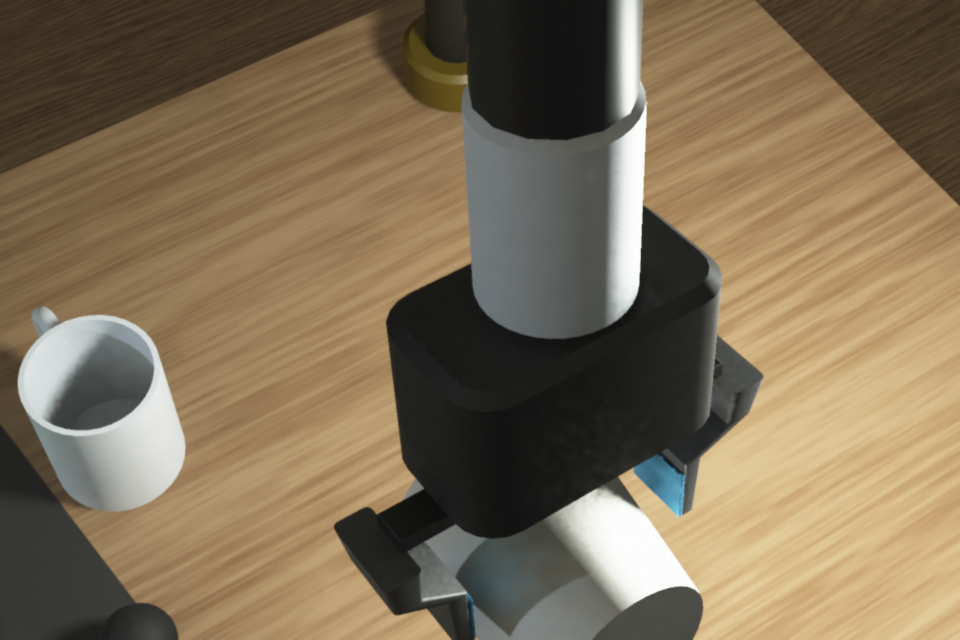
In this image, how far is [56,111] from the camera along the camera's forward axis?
7.005 feet

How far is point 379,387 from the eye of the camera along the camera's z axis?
2.867ft

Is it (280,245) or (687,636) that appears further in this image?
(280,245)

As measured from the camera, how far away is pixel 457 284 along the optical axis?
0.407 metres

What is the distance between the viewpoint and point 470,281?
408mm

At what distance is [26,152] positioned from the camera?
2.094 m

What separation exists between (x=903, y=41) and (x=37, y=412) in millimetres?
1740

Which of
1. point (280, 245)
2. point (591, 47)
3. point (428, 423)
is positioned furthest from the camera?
point (280, 245)

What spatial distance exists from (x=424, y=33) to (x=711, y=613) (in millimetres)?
417

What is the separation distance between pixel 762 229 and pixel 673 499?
47.8 cm

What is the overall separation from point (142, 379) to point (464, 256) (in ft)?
0.693

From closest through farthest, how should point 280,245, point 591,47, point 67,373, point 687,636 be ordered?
1. point 591,47
2. point 687,636
3. point 67,373
4. point 280,245

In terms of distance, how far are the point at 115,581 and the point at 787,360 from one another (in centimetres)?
40.3

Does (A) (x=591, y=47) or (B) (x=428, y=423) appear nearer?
(A) (x=591, y=47)

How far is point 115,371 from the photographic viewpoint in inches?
32.95

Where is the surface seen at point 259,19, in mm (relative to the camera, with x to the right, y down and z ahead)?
(-328, -447, 2238)

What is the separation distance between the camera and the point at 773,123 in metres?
0.987

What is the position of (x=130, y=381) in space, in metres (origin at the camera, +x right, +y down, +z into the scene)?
(-0.196, 0.035, 0.845)

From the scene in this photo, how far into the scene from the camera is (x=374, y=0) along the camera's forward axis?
226.3cm

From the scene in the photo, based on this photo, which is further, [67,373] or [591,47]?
[67,373]

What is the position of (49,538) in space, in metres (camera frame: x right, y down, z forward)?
(-0.234, 0.119, 0.819)

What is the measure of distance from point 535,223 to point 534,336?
0.038 meters

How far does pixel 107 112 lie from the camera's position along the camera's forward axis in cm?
213.6
